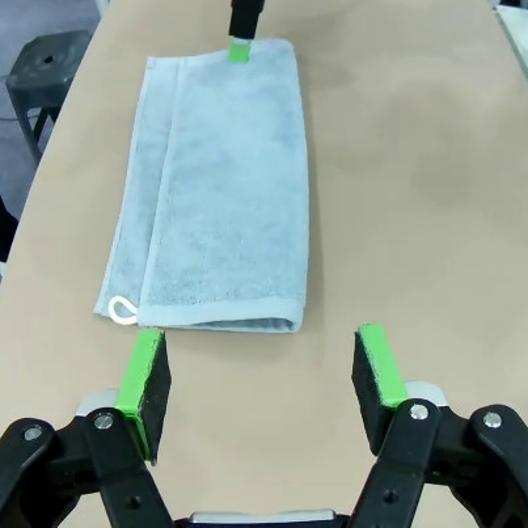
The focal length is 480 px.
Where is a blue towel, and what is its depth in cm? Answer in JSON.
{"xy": [211, 243], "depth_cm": 43.8}
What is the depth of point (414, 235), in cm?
43.5
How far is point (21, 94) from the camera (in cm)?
129.2
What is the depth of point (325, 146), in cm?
49.4
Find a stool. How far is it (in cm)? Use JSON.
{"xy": [47, 62], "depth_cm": 132.2}
